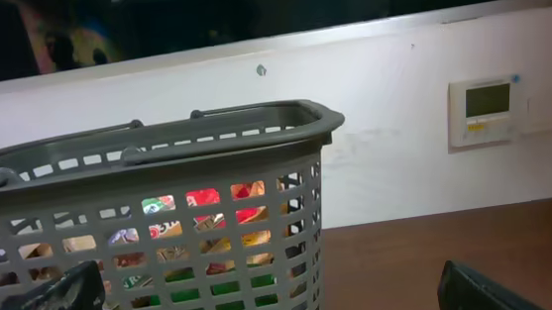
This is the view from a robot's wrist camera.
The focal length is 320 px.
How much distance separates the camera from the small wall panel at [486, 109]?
In camera coordinates, the small wall panel at [486, 109] has a depth of 0.600 m.
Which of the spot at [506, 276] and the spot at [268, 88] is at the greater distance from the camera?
In terms of distance to the camera, between the spot at [506, 276] and the spot at [268, 88] the larger belongs to the spot at [268, 88].
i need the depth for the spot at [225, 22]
The distance from the camera to the spot at [225, 22] is 0.595 m.
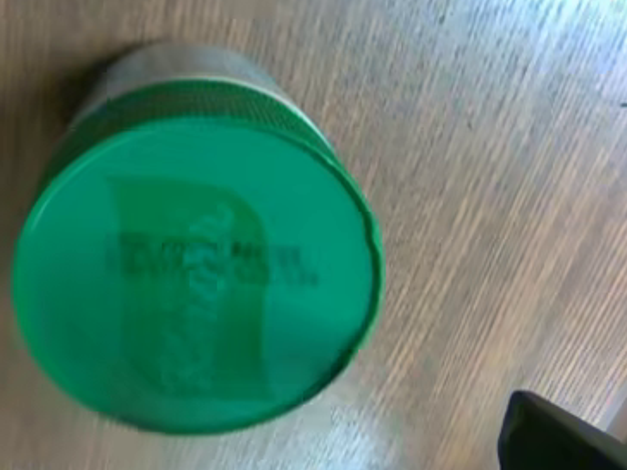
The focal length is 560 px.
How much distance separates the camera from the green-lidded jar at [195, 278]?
In camera coordinates, the green-lidded jar at [195, 278] has a depth of 0.095 m.
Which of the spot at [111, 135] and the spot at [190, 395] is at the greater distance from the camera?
In terms of distance to the camera, between the spot at [111, 135] and the spot at [190, 395] the larger belongs to the spot at [190, 395].
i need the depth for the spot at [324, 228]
The distance from the camera to the spot at [324, 228] is 0.097 m.
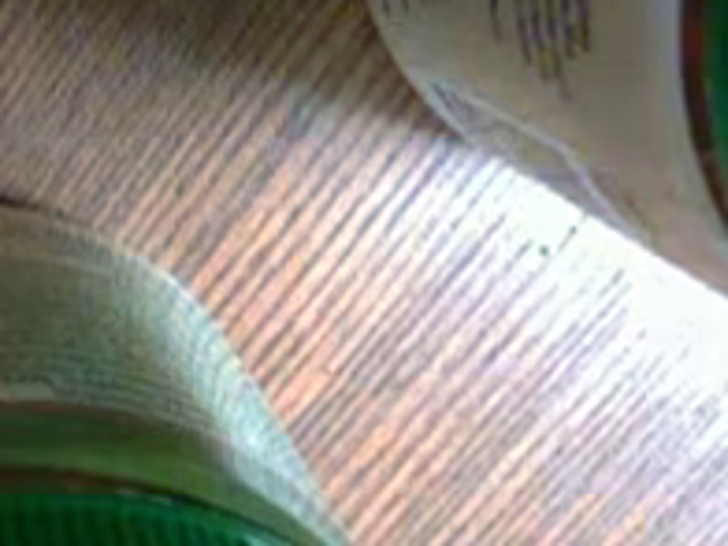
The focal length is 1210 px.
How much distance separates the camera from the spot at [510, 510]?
In camera coordinates, the spot at [510, 510] has a depth of 0.163 m.
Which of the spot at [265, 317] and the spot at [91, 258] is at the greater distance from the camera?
In terms of distance to the camera, between the spot at [265, 317] and the spot at [91, 258] the larger belongs to the spot at [265, 317].
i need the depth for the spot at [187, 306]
The distance from the camera to the spot at [187, 306] is 0.124 m.
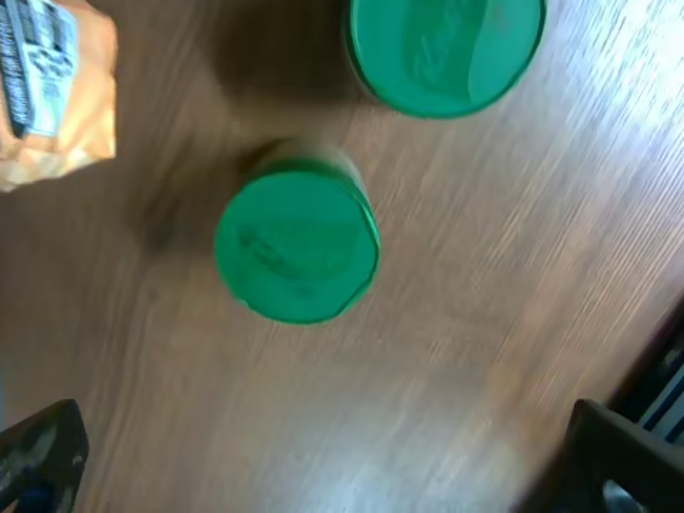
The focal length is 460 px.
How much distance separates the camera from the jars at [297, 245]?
In camera coordinates, the jars at [297, 245] has a depth of 0.182 m.
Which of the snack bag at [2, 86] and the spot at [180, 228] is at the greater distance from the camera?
In terms of distance to the camera, between the snack bag at [2, 86] and the spot at [180, 228] the larger belongs to the spot at [180, 228].
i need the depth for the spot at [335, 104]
The distance from the camera to the spot at [335, 104] is 0.241 m.
